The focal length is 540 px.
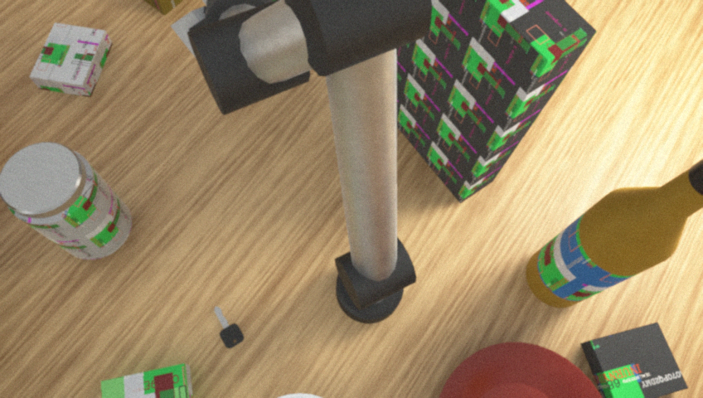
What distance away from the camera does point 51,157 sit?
53.1 cm

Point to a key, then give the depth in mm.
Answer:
(229, 331), 615 mm

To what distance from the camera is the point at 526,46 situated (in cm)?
43.4

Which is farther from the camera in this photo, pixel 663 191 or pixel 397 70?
pixel 397 70

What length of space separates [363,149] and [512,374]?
1.227 feet

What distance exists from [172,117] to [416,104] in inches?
12.85

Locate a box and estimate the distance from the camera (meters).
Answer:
[71,60], 0.716 meters

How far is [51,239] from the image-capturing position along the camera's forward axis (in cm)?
57.3

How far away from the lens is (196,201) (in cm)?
67.8

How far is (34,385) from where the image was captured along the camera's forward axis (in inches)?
23.08

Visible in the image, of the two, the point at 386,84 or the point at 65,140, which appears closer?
the point at 386,84

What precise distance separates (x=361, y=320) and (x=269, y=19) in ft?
1.262

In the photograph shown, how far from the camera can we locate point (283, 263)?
65.2cm

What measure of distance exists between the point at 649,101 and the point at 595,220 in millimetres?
379

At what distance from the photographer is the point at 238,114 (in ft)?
2.394

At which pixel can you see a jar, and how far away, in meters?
(65,200), 0.515 meters

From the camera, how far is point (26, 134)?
2.305 feet

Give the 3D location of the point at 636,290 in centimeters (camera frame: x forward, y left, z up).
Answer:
(66.0, -34.9, -11.2)

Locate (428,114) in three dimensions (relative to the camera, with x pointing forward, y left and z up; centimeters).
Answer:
(63.7, -9.1, 10.0)
